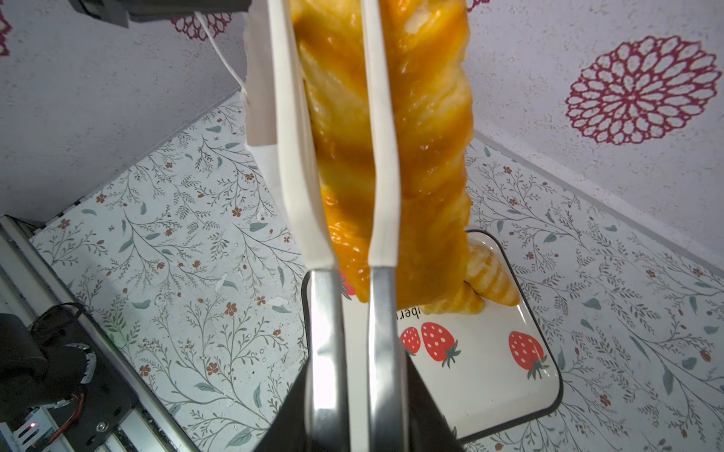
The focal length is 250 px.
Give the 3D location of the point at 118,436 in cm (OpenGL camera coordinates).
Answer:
(-31.3, -26.4, -32.9)

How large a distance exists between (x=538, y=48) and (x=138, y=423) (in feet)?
2.685

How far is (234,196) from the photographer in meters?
0.485

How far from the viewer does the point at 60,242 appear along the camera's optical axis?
43.0 cm

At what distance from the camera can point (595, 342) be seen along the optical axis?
40.9cm

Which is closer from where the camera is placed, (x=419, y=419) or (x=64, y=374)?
(x=419, y=419)

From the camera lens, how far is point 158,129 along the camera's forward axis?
22.50 inches

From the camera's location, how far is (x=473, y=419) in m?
0.351

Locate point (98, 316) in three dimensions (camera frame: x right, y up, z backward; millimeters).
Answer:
(-399, -138, -386)

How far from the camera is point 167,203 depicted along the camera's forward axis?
18.56 inches

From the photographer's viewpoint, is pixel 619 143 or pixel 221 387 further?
pixel 619 143

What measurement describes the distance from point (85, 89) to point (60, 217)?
225mm

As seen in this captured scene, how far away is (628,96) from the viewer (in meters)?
0.420

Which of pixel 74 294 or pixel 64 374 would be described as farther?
pixel 74 294

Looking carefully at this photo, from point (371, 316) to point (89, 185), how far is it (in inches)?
28.61

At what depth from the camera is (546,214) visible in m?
0.507

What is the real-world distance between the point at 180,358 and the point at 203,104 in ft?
1.762

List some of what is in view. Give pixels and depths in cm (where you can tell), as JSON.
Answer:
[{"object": "strawberry tray", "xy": [489, 372], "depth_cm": 37.8}, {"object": "long plaited loaf", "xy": [423, 117]}]
